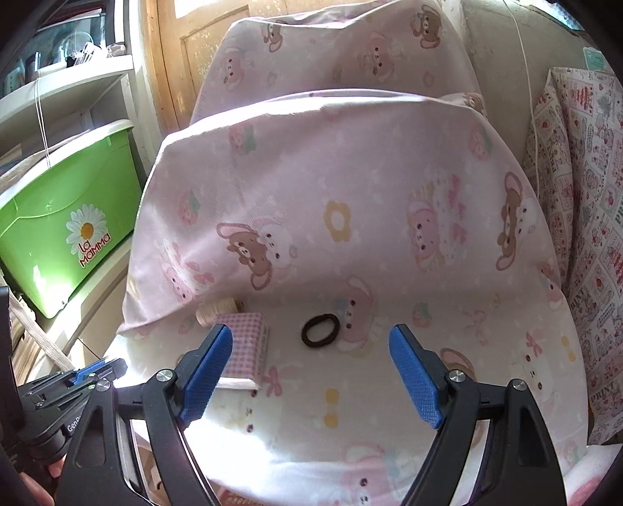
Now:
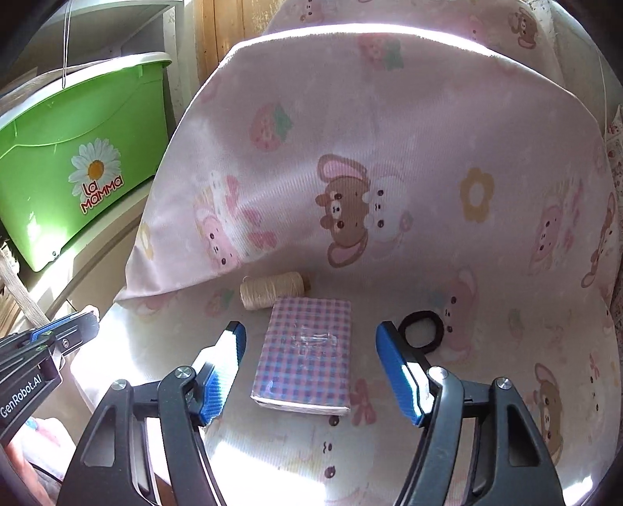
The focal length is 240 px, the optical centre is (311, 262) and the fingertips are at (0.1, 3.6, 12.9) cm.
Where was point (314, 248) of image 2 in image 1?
[242, 278]
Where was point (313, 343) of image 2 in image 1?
[236, 342]
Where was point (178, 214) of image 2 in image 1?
[150, 267]
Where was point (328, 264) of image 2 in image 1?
[253, 288]
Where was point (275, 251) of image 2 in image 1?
[216, 284]
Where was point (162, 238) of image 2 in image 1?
[143, 284]
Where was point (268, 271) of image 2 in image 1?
[215, 298]
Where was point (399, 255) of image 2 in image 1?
[294, 275]
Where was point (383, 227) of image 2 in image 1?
[279, 257]
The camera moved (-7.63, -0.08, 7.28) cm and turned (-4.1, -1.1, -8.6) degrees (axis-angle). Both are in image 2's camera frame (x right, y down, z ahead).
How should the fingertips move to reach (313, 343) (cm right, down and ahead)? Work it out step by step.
Match in image 1: (236, 342)
Lens distortion: too large to triangulate
Depth by eye: about 13.4 cm
Right of the camera: about 0.1 cm
Down from the camera: about 4.7 cm
Offset = (right, down, depth) - fingertips = (0.1, 4.7, 13.4) - (0.1, 3.6, 12.9) = (0.0, 1.1, 0.5) cm
Would closing now pinch that exact spot? maybe
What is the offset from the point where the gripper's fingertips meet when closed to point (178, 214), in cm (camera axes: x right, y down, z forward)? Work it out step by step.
Match in image 1: (150, 267)
Lens distortion: too large to triangulate
Depth by eye: about 16.4 cm
Right of the camera: about -10.4 cm
Down from the camera: about -3.8 cm
Offset = (right, down, depth) - fingertips = (-10.4, -3.8, 16.4) - (0.1, 3.6, 12.9) = (-10.5, -7.4, 3.5) cm
Would closing now pinch that exact spot? no
